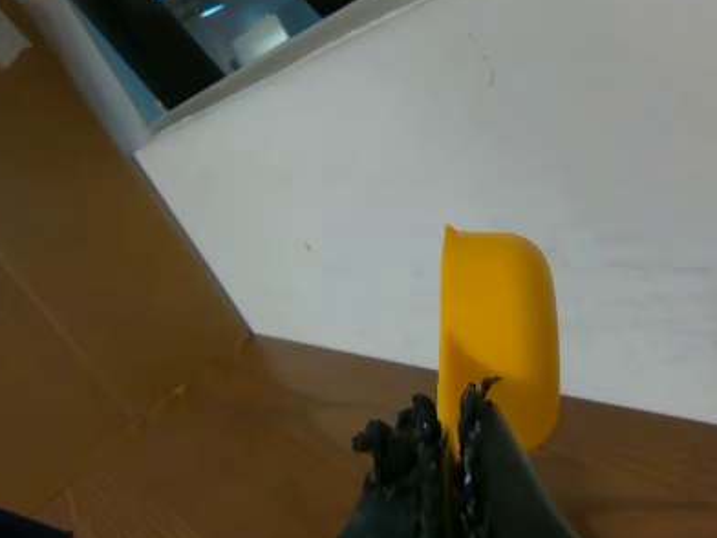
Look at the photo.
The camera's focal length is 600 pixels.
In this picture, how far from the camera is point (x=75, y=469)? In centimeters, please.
91.2 cm
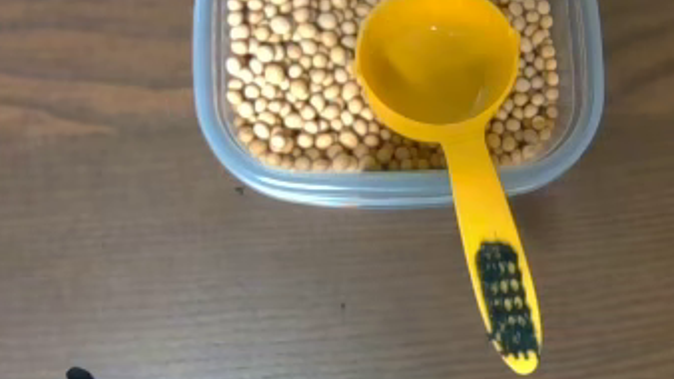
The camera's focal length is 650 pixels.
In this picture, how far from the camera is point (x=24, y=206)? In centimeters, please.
32.2 cm
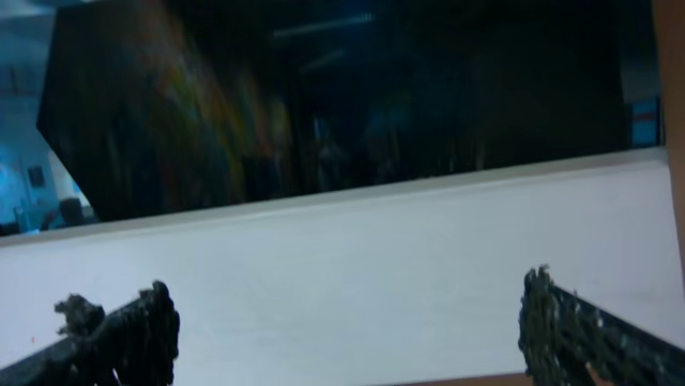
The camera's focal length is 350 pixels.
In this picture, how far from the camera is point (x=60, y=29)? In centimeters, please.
67.6 cm
